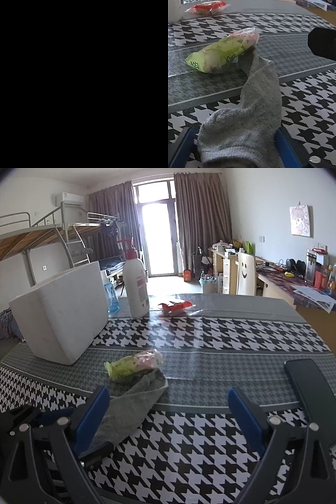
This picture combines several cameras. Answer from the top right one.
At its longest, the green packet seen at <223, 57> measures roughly 8.4 centimetres.
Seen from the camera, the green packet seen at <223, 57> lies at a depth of 15.6 centimetres.
